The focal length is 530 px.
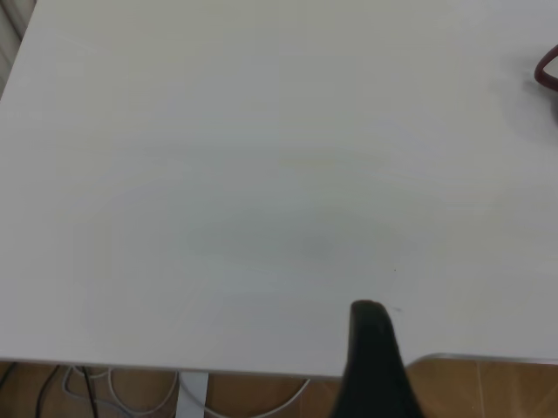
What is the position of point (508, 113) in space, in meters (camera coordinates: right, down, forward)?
(0.235, -0.107, 0.565)

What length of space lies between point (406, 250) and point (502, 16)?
0.323 metres

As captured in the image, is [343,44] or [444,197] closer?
[444,197]

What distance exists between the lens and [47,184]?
0.529 metres

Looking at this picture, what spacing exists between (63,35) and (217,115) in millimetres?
211

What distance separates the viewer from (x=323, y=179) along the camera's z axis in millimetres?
531

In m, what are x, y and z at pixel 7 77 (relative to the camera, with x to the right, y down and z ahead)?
(-0.357, -0.179, 0.694)

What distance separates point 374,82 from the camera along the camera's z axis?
58.4 cm

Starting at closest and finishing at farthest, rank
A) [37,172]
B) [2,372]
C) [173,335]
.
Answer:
[173,335], [37,172], [2,372]

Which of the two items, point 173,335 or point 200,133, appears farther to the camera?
point 200,133

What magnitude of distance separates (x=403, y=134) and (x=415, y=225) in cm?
10.3

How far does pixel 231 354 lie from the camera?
457 millimetres

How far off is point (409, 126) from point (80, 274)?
355mm

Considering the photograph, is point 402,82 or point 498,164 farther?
point 402,82

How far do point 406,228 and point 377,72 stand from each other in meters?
0.189

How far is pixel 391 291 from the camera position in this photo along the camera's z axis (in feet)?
1.580

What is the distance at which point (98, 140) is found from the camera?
551 mm

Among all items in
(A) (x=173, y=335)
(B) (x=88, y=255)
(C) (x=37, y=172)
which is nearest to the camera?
(A) (x=173, y=335)

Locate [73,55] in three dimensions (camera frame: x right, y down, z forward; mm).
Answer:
(-235, -179, 600)

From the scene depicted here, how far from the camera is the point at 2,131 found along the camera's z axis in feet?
1.825

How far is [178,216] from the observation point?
1.686 feet

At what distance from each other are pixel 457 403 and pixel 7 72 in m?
1.090

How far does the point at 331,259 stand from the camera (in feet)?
1.622
